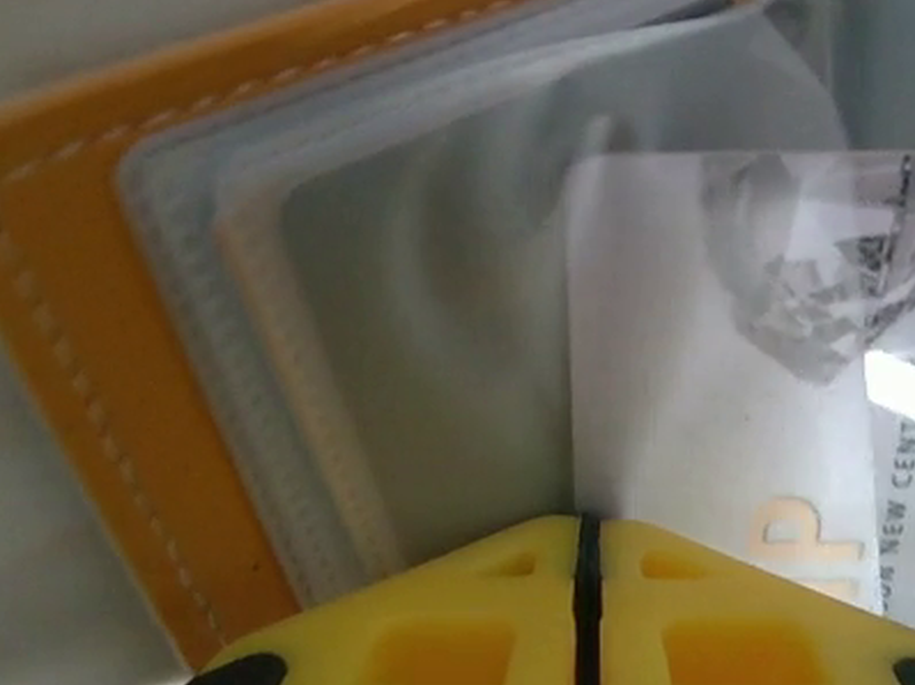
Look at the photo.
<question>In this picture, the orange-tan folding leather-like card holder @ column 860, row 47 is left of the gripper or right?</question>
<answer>right</answer>
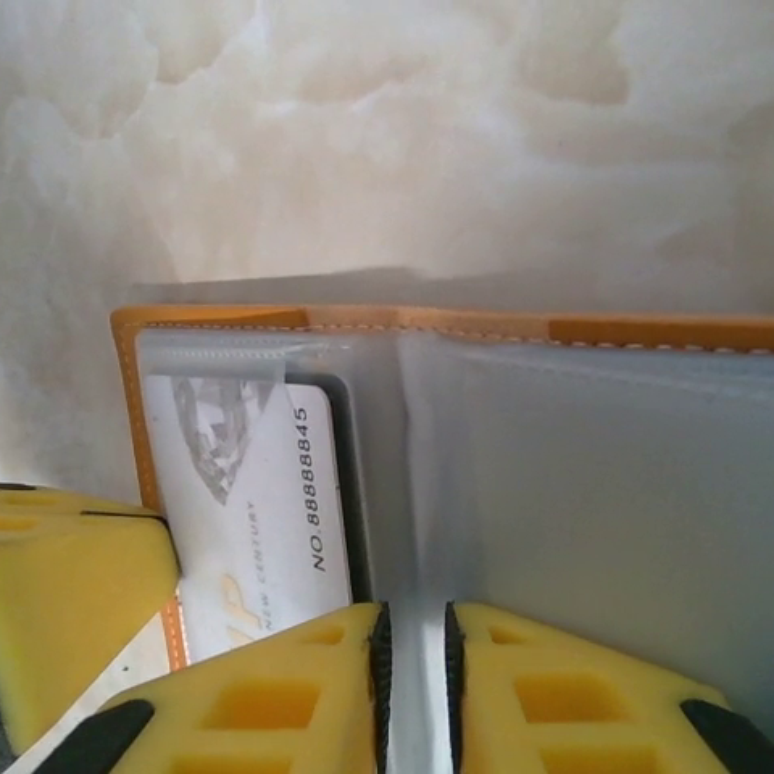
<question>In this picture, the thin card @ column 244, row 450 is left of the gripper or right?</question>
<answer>left</answer>
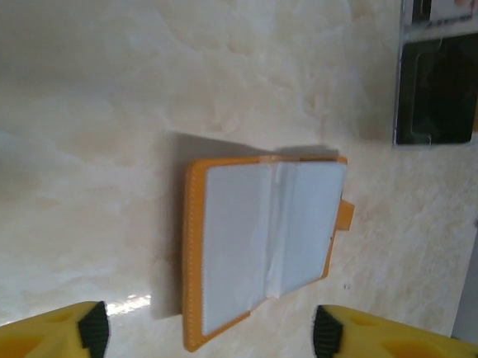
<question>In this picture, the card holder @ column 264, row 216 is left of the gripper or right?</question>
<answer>right</answer>
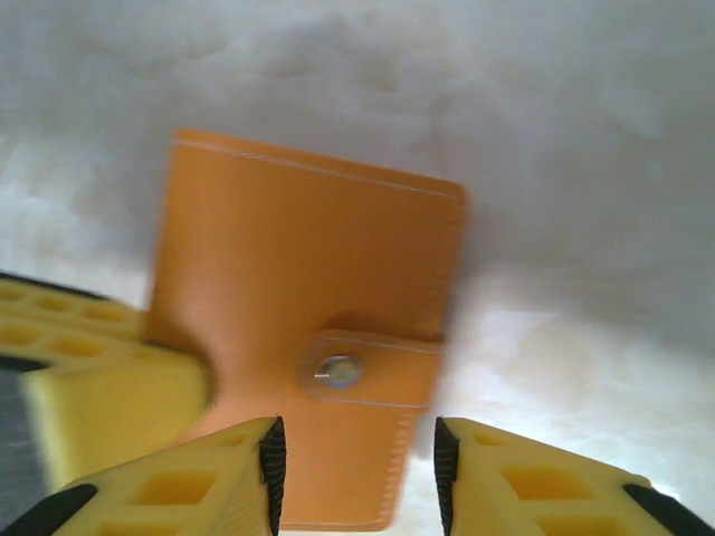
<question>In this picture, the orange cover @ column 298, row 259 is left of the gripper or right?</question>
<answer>left</answer>
